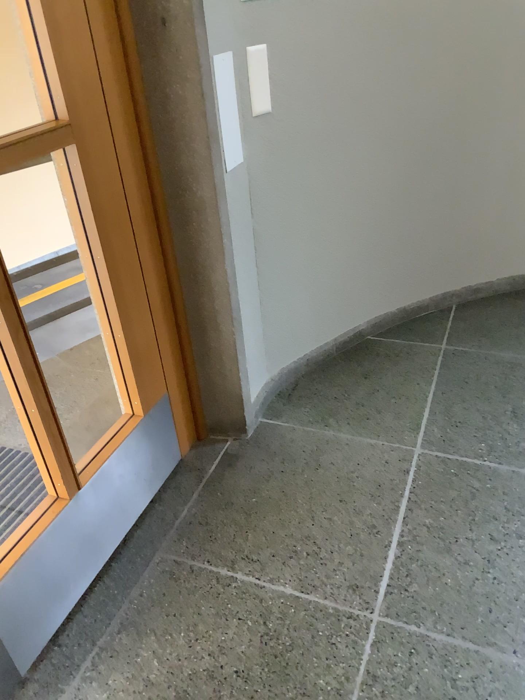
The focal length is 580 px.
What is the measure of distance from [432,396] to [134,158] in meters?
1.47

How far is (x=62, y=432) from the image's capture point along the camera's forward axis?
231 cm

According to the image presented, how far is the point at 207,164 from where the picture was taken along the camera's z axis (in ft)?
5.70

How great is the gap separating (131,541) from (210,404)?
1.84ft

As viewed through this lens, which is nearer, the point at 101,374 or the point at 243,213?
the point at 243,213

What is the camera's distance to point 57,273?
261cm

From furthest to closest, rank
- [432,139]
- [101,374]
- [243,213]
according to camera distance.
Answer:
[101,374], [432,139], [243,213]

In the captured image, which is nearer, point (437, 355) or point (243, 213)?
point (243, 213)

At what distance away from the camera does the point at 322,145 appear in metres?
2.21

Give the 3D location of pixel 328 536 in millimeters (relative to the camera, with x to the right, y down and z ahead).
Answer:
(206, 597, 1791)

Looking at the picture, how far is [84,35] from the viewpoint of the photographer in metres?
1.40

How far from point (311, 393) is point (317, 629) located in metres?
1.05

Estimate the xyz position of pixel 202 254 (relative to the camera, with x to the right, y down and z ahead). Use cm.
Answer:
(-19, -28, 186)

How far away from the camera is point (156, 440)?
197cm

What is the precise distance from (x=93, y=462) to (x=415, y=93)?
189 centimetres

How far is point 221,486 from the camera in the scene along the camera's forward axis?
2025 mm

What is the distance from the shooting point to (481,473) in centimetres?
196

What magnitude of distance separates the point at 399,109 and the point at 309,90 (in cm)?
49

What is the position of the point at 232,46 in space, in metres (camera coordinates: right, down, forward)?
(-0.09, -0.90, 1.77)

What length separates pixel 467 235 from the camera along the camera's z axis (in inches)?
112

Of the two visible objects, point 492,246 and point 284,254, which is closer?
point 284,254

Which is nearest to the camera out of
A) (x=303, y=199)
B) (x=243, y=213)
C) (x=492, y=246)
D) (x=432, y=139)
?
(x=243, y=213)

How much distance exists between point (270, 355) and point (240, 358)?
0.37 metres
